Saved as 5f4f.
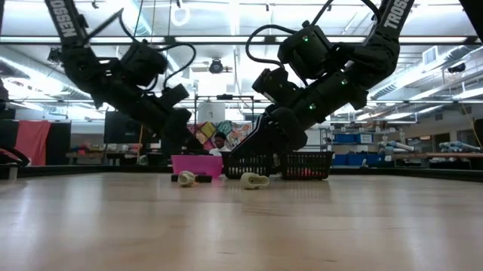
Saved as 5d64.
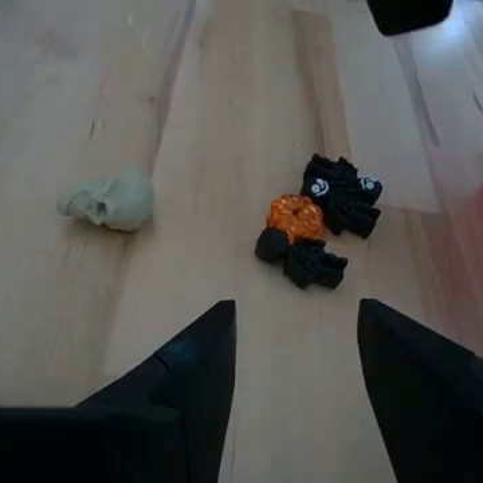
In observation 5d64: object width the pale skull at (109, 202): 19 millimetres.
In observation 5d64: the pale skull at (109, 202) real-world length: 29 millimetres.
